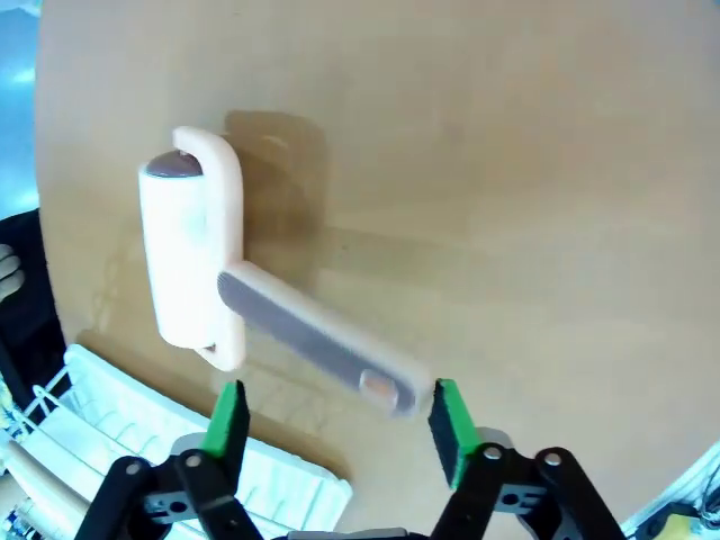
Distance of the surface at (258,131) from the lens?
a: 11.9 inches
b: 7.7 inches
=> b
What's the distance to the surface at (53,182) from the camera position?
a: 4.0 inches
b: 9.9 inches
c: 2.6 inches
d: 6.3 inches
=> b
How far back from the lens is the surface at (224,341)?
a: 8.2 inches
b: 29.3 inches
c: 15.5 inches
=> a
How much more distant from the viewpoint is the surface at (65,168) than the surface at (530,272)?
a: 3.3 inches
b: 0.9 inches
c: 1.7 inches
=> c
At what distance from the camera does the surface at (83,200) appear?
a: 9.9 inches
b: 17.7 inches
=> a
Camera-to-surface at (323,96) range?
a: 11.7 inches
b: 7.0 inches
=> b
